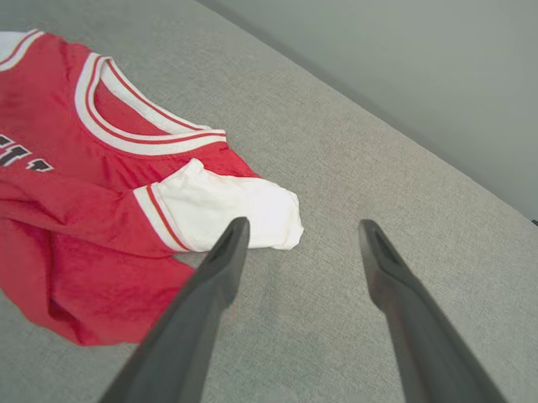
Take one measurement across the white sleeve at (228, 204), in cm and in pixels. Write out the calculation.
Real span: about 13.5 cm
Endpoints: (140, 206), (298, 203)
Span in the image = sqrt((298 - 140)^2 + (206 - 203)^2) = 158 px
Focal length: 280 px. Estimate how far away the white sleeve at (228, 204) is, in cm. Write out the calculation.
Distance = focal length * real span / span in the image = 280 * 13.5 / 158 = 23.9 cm
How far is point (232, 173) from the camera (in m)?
0.271
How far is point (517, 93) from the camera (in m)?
0.376
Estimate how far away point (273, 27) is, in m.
0.549
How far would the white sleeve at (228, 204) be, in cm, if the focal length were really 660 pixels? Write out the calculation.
Distance = focal length * real span / span in the image = 660 * 13.5 / 158 = 56.4 cm
